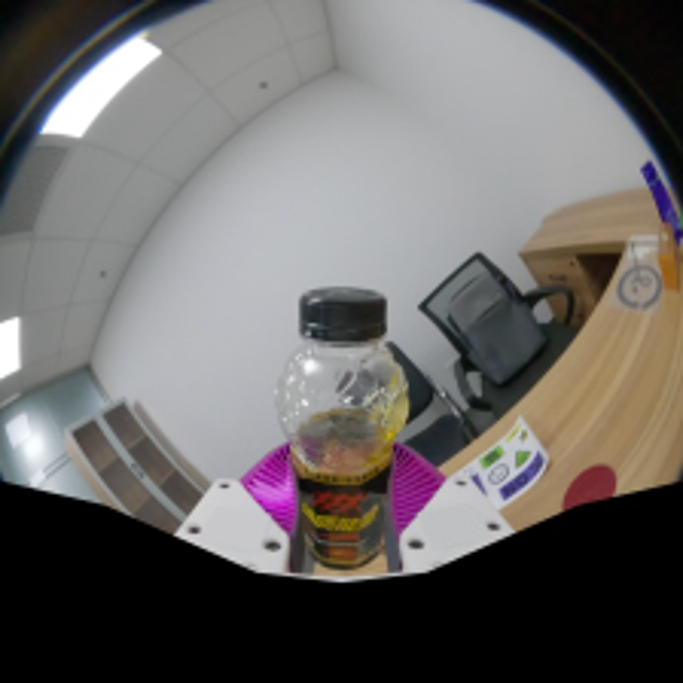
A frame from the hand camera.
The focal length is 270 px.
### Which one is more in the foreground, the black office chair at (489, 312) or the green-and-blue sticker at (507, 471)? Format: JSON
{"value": "green-and-blue sticker"}

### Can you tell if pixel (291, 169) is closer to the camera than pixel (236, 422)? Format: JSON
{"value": true}

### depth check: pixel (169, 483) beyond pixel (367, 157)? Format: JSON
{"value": true}

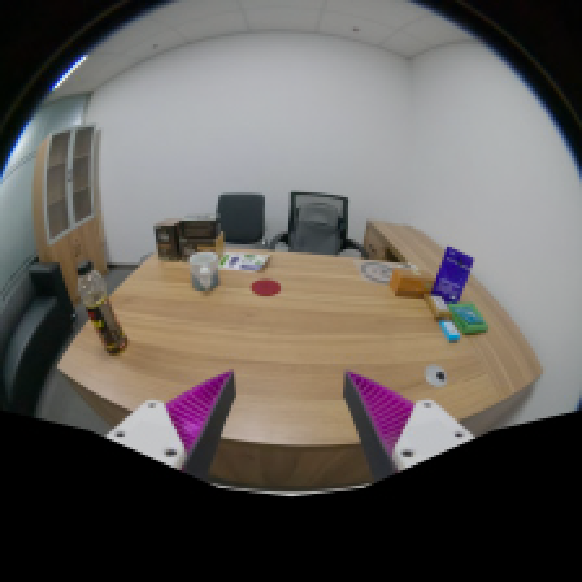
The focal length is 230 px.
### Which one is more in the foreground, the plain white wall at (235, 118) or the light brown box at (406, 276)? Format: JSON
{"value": "light brown box"}

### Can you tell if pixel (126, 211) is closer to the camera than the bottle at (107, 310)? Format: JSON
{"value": false}

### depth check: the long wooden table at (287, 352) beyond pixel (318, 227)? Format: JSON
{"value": false}

